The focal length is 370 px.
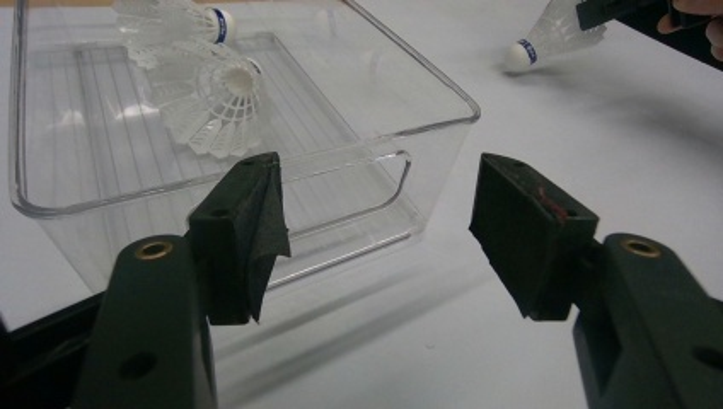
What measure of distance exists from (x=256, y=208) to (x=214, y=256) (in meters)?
0.016

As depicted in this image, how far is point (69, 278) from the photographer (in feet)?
0.514

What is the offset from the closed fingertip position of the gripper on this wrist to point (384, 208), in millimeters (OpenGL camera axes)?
(5, -6, -60)

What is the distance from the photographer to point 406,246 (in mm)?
199

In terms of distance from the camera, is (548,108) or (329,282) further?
(548,108)

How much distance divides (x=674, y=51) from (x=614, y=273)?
613 millimetres

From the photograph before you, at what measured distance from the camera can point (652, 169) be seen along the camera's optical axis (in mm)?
295

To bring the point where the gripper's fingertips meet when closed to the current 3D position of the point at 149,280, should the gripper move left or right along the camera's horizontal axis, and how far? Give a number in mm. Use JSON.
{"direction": "left", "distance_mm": 42}

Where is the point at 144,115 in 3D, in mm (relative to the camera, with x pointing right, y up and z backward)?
(-140, 58, -236)

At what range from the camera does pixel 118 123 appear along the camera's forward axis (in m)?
0.227

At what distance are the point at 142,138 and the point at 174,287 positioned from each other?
19.5cm

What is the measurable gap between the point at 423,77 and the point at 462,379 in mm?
139

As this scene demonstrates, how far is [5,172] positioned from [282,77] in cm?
18.1

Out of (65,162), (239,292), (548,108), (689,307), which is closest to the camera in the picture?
(689,307)

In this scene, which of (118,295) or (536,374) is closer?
(118,295)

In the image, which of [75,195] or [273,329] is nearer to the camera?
[273,329]

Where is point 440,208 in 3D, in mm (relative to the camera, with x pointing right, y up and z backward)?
(47, -2, -223)

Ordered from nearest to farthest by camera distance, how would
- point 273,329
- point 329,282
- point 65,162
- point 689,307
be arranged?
point 689,307 < point 273,329 < point 329,282 < point 65,162

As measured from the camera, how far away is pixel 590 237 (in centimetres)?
7.7

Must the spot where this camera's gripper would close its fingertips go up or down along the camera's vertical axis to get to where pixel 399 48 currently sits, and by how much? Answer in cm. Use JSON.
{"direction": "up", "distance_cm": 7.6}

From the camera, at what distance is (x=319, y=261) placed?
0.577 ft

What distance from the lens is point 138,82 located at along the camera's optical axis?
0.852 feet

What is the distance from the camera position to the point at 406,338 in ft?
0.535

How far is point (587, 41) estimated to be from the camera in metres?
0.342

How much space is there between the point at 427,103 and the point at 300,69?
16.1 centimetres

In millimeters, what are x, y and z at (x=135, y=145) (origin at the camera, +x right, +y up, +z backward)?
(-134, 35, -217)

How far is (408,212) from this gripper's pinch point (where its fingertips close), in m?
0.077
